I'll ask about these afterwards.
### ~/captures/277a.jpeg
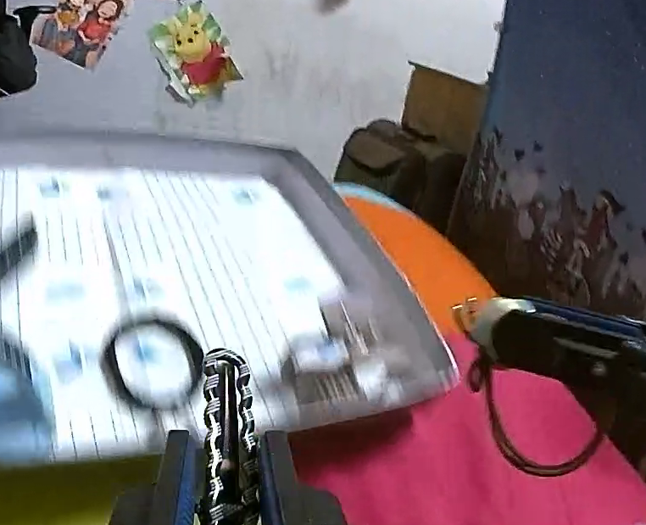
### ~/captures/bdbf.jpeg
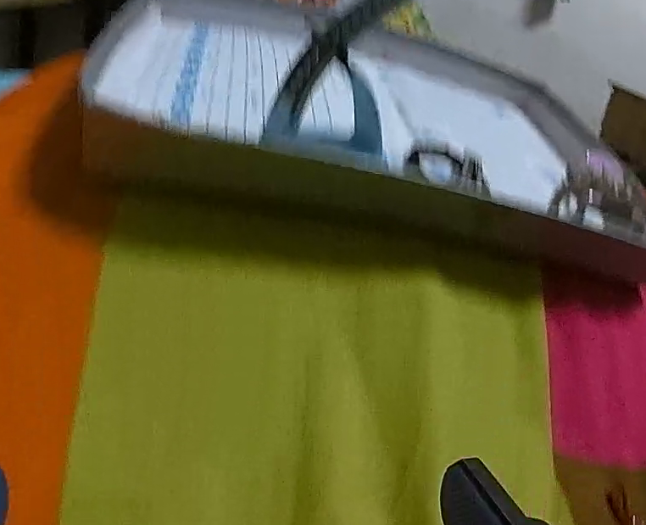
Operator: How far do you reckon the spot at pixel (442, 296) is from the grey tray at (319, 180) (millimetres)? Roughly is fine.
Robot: 78 mm
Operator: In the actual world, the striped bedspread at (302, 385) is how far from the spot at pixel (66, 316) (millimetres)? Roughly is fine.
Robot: 94 mm
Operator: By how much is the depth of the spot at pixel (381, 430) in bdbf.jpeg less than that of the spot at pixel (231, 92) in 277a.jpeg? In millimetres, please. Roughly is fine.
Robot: 1947 mm
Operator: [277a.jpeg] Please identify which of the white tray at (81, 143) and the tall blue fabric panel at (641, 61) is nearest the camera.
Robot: the white tray
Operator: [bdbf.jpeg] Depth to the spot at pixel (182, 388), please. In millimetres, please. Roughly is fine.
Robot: 179 mm
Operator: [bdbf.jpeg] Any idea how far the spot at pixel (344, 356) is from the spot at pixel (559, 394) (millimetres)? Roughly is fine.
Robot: 122 mm
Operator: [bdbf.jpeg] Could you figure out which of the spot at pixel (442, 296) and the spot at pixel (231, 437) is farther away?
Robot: the spot at pixel (442, 296)
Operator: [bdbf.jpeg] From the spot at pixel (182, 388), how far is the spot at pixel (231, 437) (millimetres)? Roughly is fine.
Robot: 25 mm
